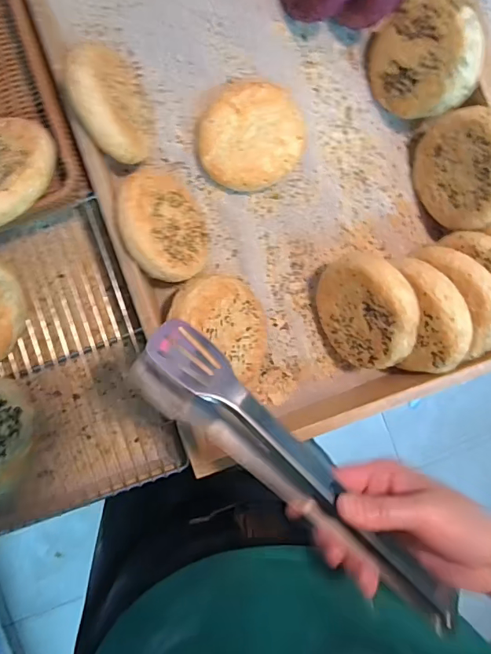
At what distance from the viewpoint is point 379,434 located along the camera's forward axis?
4.632 ft

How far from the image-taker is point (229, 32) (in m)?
0.492

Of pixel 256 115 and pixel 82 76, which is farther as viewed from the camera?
pixel 256 115

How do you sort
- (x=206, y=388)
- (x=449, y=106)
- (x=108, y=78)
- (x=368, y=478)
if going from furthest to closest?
(x=449, y=106), (x=108, y=78), (x=368, y=478), (x=206, y=388)

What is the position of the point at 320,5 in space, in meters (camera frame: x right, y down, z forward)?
(0.079, -0.336, 0.448)

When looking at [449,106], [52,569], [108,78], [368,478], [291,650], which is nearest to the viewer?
[291,650]

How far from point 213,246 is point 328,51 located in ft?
0.863

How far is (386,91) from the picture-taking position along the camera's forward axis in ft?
1.599

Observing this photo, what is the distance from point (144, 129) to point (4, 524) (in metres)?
0.441

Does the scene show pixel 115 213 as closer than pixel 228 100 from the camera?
Yes

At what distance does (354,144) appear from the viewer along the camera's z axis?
1.686 ft

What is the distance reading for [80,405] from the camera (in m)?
0.521

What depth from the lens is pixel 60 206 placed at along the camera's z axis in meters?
0.426

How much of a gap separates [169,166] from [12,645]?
1394 mm

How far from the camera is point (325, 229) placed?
51.8cm

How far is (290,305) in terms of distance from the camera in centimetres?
52.0

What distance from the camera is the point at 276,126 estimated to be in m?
0.474

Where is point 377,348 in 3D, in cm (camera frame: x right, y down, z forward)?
(12.8, 2.0, 45.7)

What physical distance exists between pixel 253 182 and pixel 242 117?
71mm

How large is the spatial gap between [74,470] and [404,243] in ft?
1.503

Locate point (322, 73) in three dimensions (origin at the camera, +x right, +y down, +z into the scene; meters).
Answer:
(0.089, -0.294, 0.506)

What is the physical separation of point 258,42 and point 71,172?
0.270m

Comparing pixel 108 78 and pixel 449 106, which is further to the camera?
pixel 449 106
